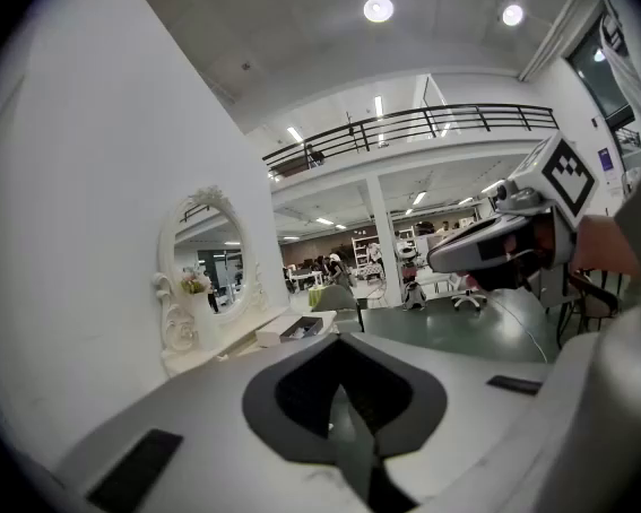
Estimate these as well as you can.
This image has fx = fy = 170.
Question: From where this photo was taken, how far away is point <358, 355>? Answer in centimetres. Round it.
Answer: I'd say 8 cm.

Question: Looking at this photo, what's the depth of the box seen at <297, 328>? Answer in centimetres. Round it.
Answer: That's 89 cm.

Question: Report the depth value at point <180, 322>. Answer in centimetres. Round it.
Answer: I'd say 58 cm.

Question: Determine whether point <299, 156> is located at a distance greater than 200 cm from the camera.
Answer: yes

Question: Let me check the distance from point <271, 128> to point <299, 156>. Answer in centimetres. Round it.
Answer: Around 139 cm, point to point.

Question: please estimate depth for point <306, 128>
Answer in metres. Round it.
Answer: About 3.69 m from the camera.

